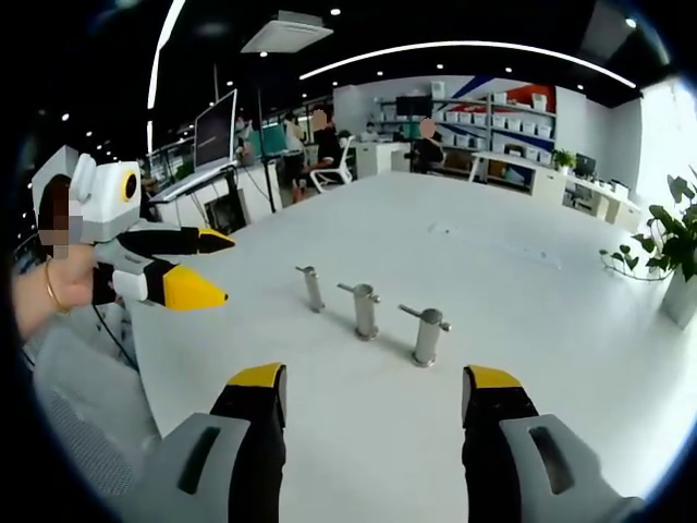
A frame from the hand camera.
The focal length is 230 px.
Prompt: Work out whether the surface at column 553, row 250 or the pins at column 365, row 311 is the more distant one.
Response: the surface at column 553, row 250

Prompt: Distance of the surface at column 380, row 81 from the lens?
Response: about 424.8 centimeters

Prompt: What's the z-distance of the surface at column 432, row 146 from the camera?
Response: about 345.0 centimeters

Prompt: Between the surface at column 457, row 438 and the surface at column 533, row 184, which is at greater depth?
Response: the surface at column 533, row 184

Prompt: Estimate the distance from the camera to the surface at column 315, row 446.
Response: about 14.7 centimeters

